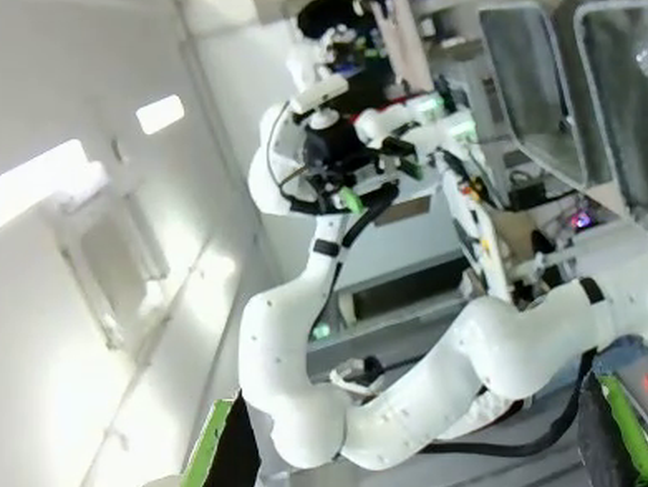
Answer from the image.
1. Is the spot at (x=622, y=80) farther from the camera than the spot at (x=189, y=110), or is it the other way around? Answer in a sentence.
Out of the spot at (x=622, y=80) and the spot at (x=189, y=110), the one further from the camera is the spot at (x=189, y=110).
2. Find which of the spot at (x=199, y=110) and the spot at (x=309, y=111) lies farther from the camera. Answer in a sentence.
As for the spot at (x=199, y=110) and the spot at (x=309, y=111), the farther away is the spot at (x=199, y=110).
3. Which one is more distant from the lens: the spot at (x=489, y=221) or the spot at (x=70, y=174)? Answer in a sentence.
Of the two, the spot at (x=489, y=221) and the spot at (x=70, y=174), the farther is the spot at (x=70, y=174).
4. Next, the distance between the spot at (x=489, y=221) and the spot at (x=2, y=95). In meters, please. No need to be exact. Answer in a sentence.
The vector from the spot at (x=489, y=221) to the spot at (x=2, y=95) has a length of 2.2 m.
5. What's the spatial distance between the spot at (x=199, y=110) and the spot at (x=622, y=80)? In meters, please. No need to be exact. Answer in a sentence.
The Euclidean distance from the spot at (x=199, y=110) to the spot at (x=622, y=80) measures 5.3 m.
